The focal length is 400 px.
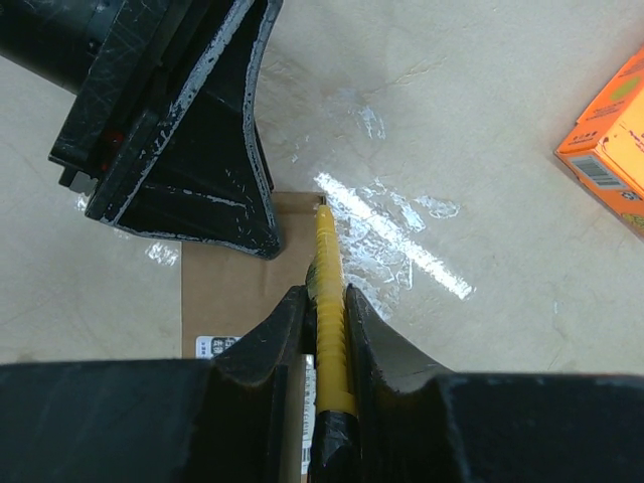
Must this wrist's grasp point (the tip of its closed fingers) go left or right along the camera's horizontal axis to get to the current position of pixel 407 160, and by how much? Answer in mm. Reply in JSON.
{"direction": "right", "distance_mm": 55}

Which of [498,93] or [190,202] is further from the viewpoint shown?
[498,93]

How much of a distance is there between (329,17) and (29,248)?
9.94 inches

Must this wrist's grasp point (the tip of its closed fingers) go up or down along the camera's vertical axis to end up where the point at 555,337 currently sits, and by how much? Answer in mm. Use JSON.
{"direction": "down", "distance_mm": 50}

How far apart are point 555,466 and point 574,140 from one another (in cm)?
29.4

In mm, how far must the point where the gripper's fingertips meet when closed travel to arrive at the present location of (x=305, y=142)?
149

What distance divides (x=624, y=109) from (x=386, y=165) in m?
0.147

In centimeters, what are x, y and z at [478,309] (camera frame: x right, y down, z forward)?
(10.9, 4.5, 29.0)

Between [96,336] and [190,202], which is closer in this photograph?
[190,202]

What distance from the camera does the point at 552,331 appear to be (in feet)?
0.971

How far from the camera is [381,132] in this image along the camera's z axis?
0.271 meters

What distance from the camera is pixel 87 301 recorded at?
268mm

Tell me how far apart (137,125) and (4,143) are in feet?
0.656

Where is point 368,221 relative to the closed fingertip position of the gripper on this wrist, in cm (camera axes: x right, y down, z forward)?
(2.8, -3.6, 12.7)

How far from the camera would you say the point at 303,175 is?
270 mm

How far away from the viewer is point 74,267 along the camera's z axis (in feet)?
0.870

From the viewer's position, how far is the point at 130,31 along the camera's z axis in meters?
0.113

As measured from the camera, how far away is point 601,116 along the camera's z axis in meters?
0.256

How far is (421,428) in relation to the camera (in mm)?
39

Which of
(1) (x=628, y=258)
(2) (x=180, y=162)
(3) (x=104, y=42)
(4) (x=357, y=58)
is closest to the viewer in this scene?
(3) (x=104, y=42)

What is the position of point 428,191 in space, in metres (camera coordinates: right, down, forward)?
(0.069, -0.039, 0.278)

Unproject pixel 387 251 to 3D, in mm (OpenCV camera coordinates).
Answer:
(41, 2, 280)

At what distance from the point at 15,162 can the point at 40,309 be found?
9.9 cm

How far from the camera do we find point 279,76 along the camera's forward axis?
262 mm

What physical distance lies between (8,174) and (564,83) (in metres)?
0.383

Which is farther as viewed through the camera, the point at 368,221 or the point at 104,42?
the point at 368,221

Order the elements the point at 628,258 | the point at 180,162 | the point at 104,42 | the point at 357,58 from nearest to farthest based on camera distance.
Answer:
the point at 104,42
the point at 180,162
the point at 357,58
the point at 628,258
